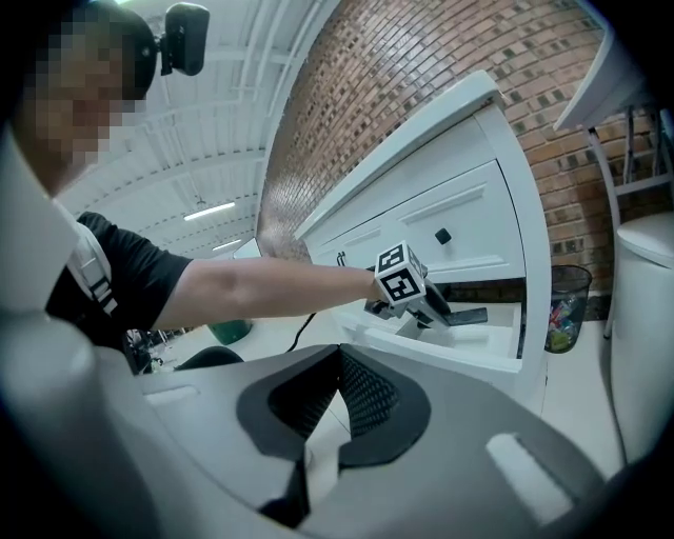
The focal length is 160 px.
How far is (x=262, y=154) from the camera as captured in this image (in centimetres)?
251.1

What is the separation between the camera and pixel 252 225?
4.61 meters

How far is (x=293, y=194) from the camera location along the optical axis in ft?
6.61

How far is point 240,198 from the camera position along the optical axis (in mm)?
3557

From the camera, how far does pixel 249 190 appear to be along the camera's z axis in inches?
135.99

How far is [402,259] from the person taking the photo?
237 millimetres

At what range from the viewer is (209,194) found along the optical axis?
2.90m

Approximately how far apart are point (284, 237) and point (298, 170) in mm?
1481

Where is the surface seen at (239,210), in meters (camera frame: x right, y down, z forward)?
(-2.714, -1.589, 3.840)

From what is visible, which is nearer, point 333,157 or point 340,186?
point 340,186

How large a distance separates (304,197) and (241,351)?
194.3 centimetres

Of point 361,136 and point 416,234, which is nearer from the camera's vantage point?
point 416,234

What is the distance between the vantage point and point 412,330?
38.2 cm

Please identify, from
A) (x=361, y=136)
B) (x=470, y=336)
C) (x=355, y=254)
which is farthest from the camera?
(x=361, y=136)

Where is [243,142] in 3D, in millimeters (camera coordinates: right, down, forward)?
(-1664, -2208, 2134)

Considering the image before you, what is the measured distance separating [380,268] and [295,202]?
2103mm

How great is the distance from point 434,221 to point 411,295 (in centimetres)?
19.3

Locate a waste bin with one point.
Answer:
(569, 305)
